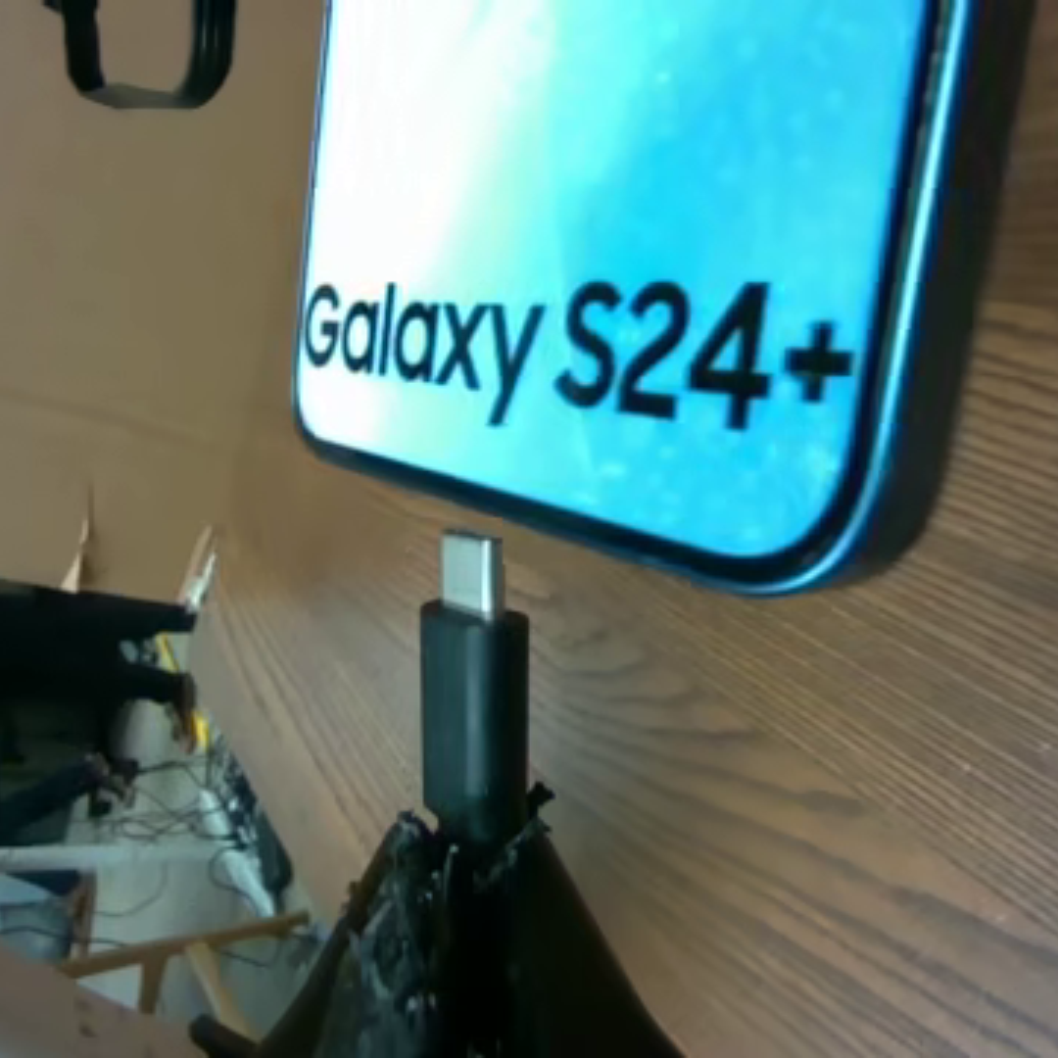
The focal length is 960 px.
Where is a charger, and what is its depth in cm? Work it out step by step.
Pixel: (477, 706)
Endpoints: (474, 536), (474, 841)
Span in the image = 841 − 536 = 305 px
True span ≈ 2.7 cm
Distance from the camera = focal length × true span / span in the image = 960 × 2.7 / 305 = 8.5 cm
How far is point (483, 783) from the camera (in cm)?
8.6
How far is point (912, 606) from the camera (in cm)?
31.0
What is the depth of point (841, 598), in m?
0.332
